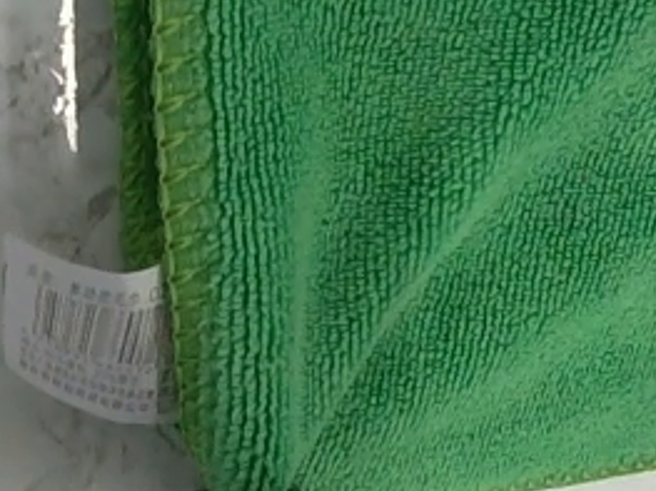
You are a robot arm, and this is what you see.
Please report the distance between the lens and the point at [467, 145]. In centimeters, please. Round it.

Looks like 13 centimeters.

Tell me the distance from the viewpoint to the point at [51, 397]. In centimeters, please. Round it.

I'd estimate 12 centimeters.

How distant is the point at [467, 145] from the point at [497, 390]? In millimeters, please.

That's roughly 42 millimeters.

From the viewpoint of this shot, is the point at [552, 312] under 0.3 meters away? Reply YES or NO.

YES.

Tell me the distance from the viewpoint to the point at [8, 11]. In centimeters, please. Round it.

About 10 centimeters.

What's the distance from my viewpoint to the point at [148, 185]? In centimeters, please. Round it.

Its depth is about 11 centimeters.

